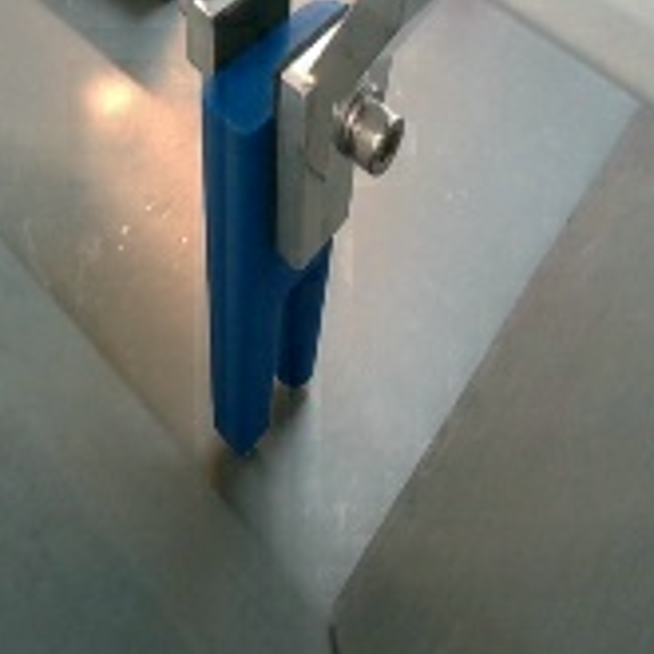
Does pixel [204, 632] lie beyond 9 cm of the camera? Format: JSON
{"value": true}

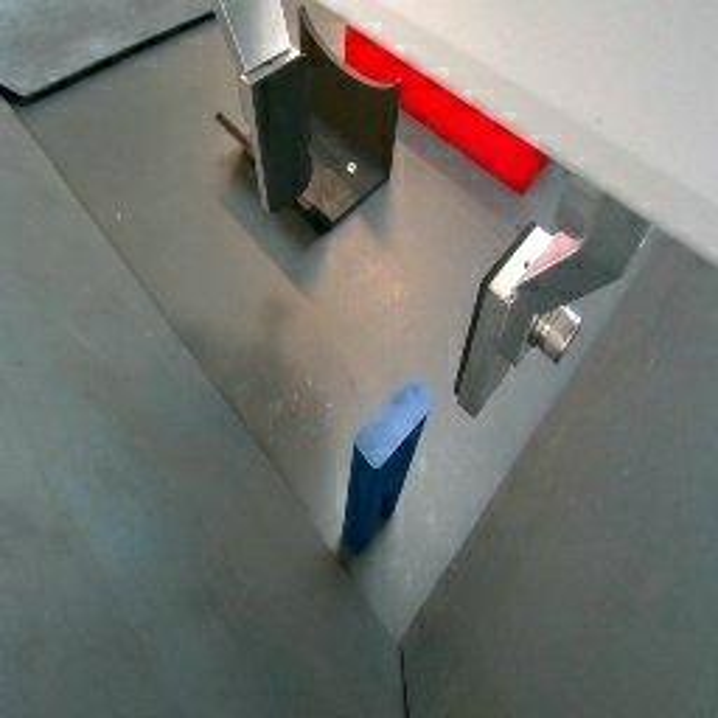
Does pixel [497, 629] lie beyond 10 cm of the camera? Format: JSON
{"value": true}

